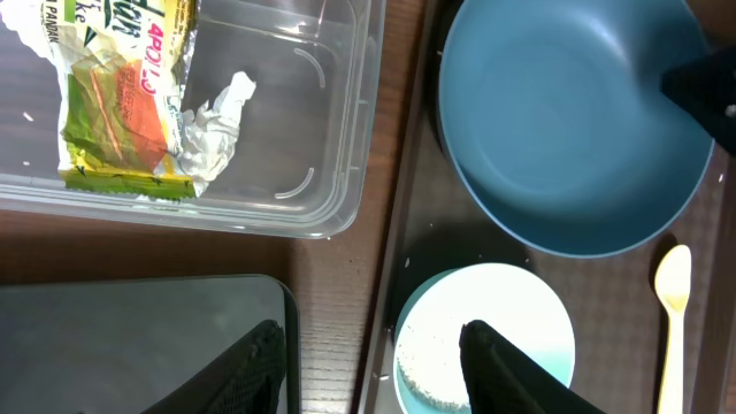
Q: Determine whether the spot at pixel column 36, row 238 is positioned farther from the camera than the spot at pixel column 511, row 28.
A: no
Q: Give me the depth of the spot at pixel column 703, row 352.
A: 31.3 cm
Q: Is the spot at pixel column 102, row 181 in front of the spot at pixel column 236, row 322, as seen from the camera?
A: yes
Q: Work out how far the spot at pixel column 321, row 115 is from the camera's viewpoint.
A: 25.7 cm
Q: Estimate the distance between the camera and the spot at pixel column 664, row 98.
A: 27.4 cm
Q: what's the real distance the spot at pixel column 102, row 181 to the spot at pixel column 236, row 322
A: 12.7 cm
